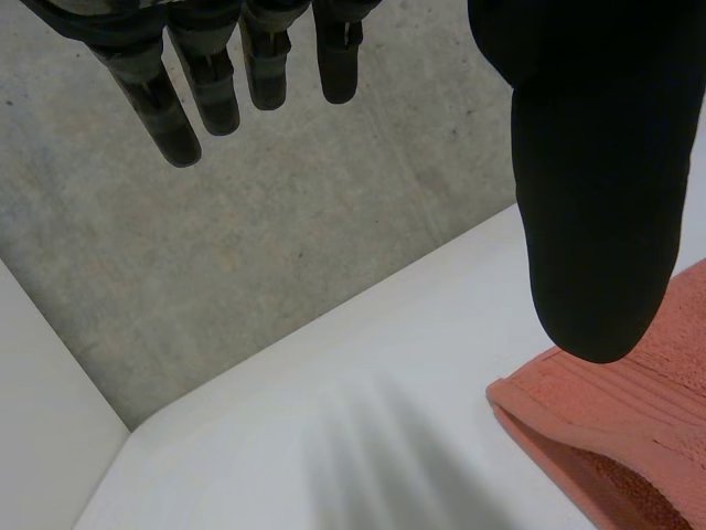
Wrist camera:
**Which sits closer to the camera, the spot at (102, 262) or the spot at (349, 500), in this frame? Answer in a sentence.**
The nearer one is the spot at (349, 500).

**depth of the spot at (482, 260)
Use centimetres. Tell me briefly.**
Close to 55 cm.

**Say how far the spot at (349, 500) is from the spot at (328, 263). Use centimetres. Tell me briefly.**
Best guess: 44 cm.

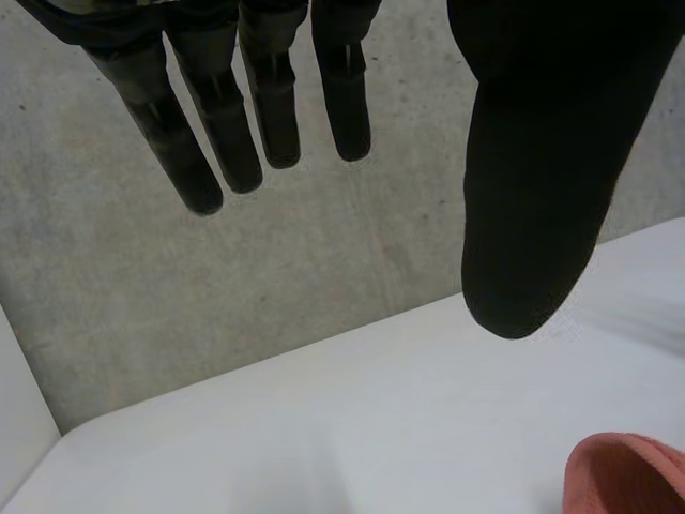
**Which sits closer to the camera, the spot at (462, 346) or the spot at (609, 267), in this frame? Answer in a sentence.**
The nearer one is the spot at (462, 346).

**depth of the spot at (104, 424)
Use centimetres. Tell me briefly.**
Close to 63 cm.

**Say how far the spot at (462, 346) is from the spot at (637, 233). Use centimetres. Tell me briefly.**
Best guess: 52 cm.

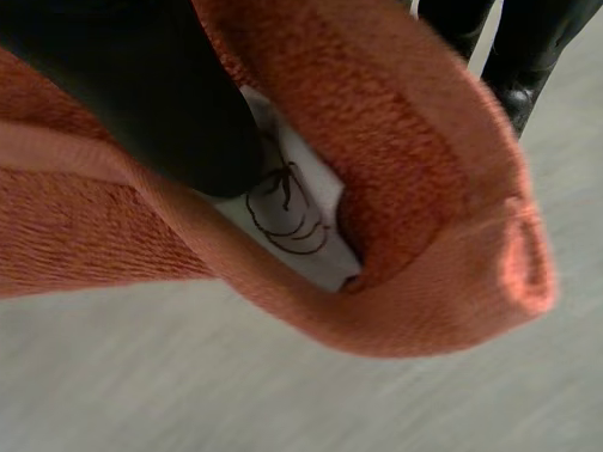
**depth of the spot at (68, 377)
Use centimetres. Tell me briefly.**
Close to 58 cm.

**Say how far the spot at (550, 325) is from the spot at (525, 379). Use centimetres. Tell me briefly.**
Best guess: 9 cm.

